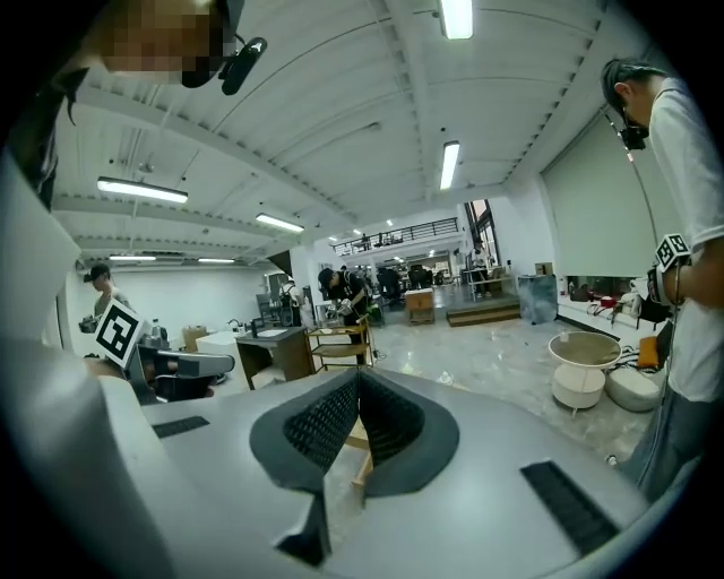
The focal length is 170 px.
[request] is the spot at pixel (384, 334) more distant from the lens than the spot at pixel (419, 243)
[reply] no
[request] Depth estimate for the spot at pixel (463, 382), please.
[reply] 1.45 m
[request] Please identify which of the spot at pixel (356, 170) and the spot at pixel (384, 129) is nearest the camera.
[reply] the spot at pixel (384, 129)
